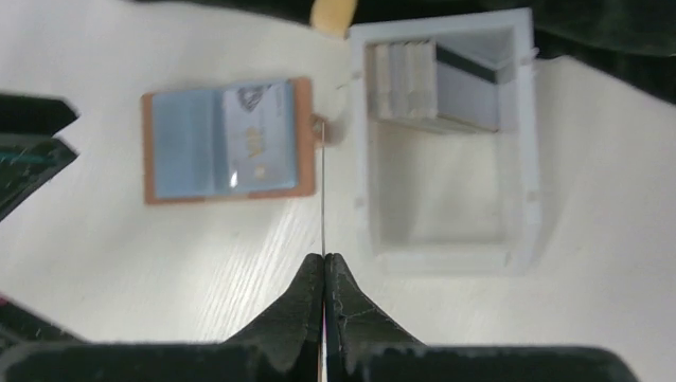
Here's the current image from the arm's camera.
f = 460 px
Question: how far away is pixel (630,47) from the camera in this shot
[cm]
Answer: 31.0 centimeters from the camera.

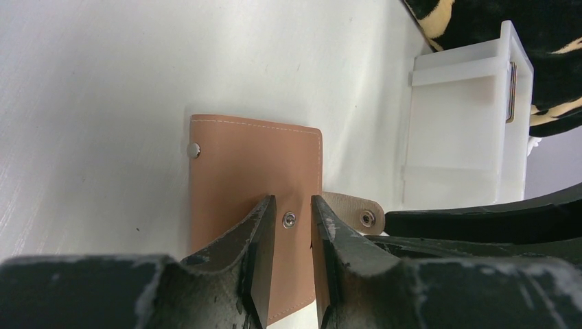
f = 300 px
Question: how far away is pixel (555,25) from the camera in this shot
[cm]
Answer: 29.3 centimeters from the camera.

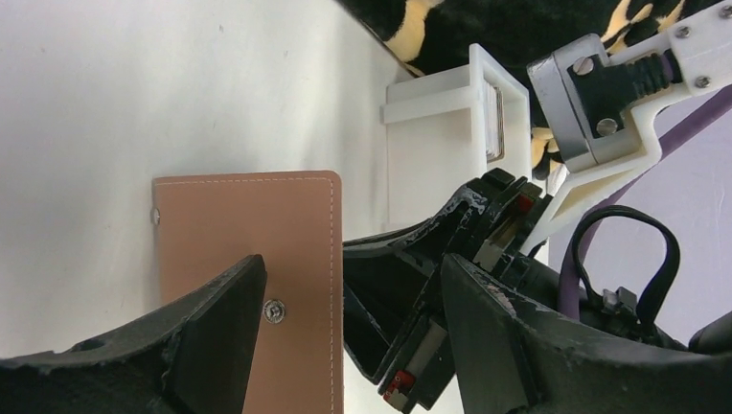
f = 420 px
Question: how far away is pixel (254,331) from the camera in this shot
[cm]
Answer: 12.8 centimeters from the camera.

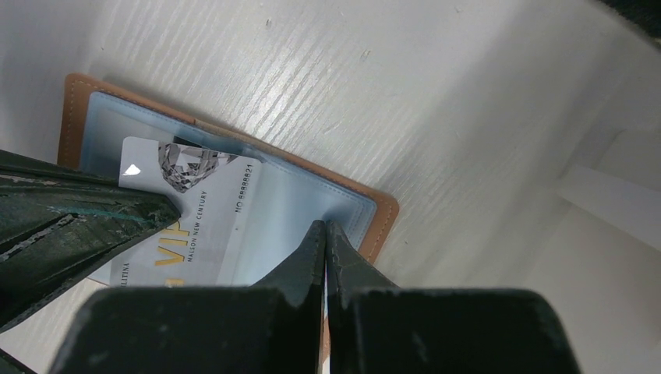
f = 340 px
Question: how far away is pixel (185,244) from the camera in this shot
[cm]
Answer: 15.6 centimeters from the camera.

